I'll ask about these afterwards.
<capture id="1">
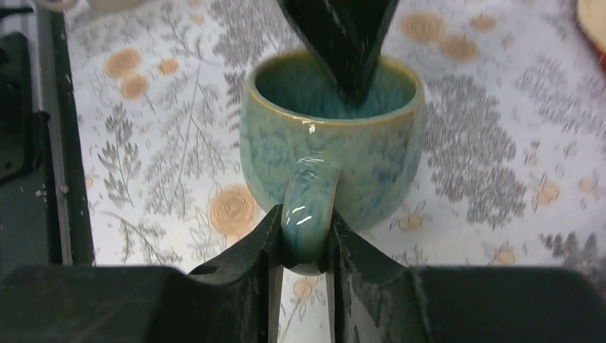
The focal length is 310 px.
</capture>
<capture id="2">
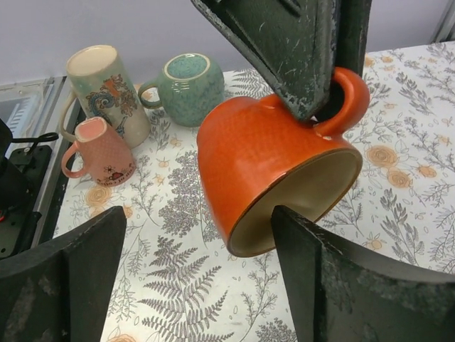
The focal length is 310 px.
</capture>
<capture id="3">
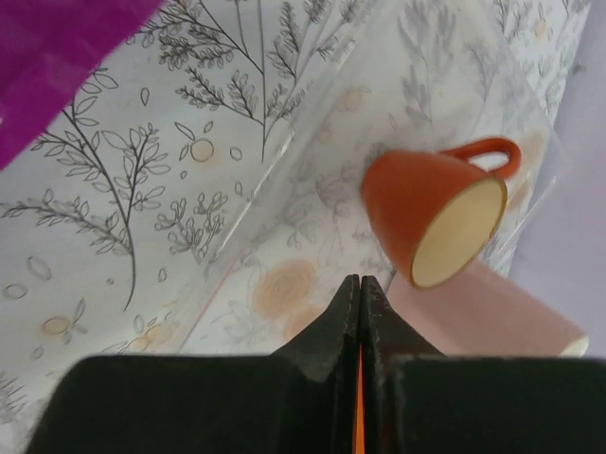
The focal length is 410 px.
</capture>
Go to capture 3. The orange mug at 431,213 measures 2.6 inches across.
